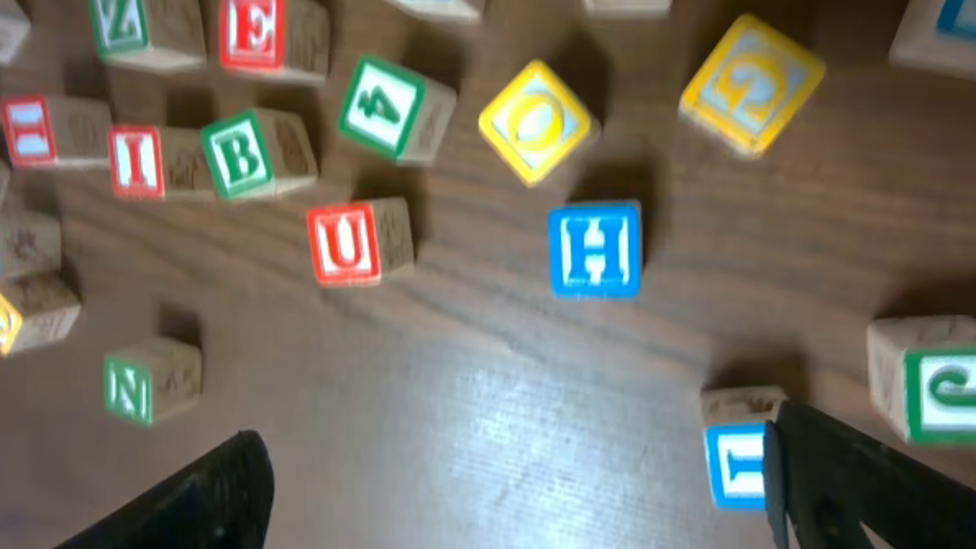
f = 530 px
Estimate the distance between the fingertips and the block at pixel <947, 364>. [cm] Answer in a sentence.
The distance from the fingertips to the block at pixel <947, 364> is 14.6 centimetres.
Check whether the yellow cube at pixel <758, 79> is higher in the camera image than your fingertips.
Yes.
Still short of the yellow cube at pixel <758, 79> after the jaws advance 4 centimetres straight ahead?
yes
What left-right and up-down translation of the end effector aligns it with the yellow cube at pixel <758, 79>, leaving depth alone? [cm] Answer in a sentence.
Before approaching the yellow cube at pixel <758, 79>, the arm must first move 7.6 centimetres right and 5.6 centimetres up.
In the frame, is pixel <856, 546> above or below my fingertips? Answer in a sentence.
Pixel <856, 546> appears below the fingertips in the frame.
